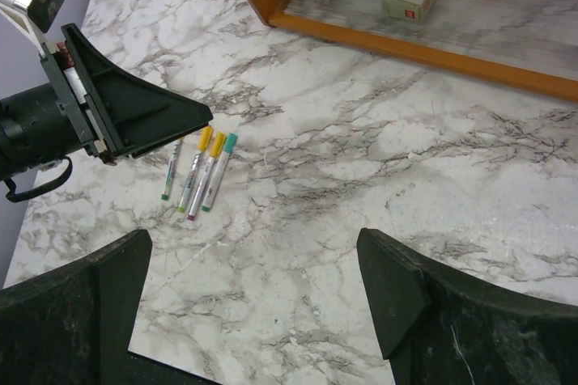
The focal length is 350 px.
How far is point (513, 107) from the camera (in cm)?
38.1
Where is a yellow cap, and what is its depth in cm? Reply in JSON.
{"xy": [218, 141], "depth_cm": 53.1}
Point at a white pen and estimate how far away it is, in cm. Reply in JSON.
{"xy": [211, 191], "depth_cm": 51.4}
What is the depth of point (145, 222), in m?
0.566
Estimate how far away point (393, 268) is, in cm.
10.9
